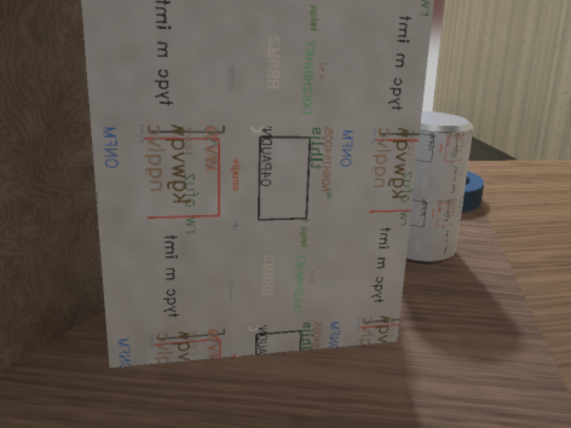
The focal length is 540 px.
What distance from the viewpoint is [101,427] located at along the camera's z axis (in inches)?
11.57

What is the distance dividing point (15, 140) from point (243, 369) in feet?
0.586

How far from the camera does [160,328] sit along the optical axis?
0.330 meters

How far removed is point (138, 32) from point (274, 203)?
0.113 m

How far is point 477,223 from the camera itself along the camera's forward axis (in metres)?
0.548

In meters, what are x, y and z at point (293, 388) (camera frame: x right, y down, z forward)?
(0.005, 0.098, 0.318)

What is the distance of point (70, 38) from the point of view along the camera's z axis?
31.8 cm

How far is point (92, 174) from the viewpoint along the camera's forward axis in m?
0.355

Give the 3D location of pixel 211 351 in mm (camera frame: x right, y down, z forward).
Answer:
(-43, 81, 340)

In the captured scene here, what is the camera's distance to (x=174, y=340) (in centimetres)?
33.4

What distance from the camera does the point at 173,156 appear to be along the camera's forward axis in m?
0.292

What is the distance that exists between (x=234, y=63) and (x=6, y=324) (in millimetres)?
195

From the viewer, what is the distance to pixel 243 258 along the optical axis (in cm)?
32.0

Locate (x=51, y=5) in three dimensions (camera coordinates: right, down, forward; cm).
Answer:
(-12.5, -11.3, 30.3)

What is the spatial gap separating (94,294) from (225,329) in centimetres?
10.2

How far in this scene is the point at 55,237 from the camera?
0.344 metres
